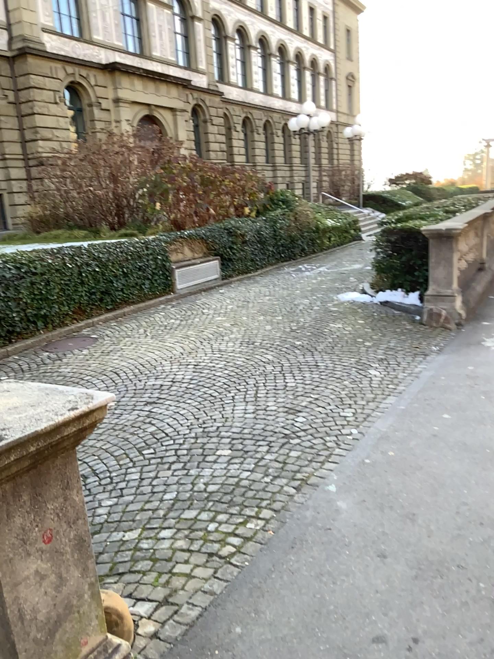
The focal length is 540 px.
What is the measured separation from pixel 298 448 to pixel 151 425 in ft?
4.65

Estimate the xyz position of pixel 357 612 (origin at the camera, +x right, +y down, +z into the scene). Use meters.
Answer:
(0.45, 1.18, 2.21)

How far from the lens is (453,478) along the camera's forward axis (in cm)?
324

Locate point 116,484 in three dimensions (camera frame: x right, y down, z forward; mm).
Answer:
(-861, 1070, 3590)

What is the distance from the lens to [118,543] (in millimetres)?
2820

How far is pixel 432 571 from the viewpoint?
95.9 inches

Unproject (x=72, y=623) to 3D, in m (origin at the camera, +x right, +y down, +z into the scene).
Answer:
(-0.55, 0.96, 1.73)

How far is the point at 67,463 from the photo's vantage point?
1680 millimetres

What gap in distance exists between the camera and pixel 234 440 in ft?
13.5

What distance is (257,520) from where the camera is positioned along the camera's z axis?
2.93 metres

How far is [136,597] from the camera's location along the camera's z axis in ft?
7.71

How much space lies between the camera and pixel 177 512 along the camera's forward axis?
311 centimetres

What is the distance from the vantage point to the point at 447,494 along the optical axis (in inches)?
121

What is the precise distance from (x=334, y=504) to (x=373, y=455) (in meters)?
0.70

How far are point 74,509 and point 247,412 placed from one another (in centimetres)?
304

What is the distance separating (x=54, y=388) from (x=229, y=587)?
130 cm

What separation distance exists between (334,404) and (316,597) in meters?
2.42
